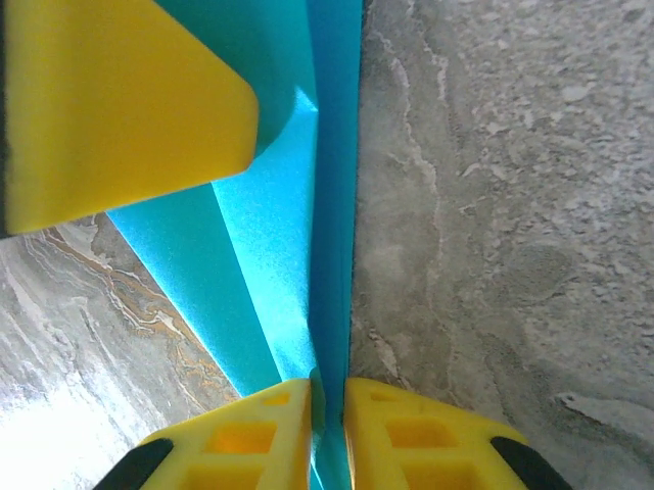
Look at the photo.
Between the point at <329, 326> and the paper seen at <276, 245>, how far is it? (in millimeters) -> Roughly 22 millimeters.
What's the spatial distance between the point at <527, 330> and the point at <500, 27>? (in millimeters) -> Roughly 57 millimeters.
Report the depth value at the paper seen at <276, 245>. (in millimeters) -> Roughly 92 millimeters.
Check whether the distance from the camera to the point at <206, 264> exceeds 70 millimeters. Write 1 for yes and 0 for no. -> 1
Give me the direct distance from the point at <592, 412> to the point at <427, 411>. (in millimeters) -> Roughly 31 millimeters.
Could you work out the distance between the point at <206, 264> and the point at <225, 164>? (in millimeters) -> Roughly 42 millimeters.
